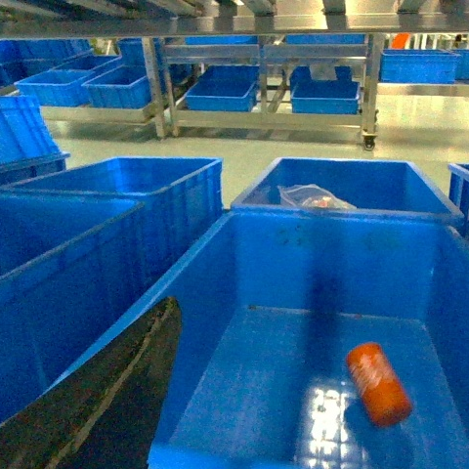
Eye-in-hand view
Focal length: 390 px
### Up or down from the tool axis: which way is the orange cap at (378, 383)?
Down

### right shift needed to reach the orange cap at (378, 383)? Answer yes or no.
Yes

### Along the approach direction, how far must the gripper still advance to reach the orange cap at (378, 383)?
~21.5cm

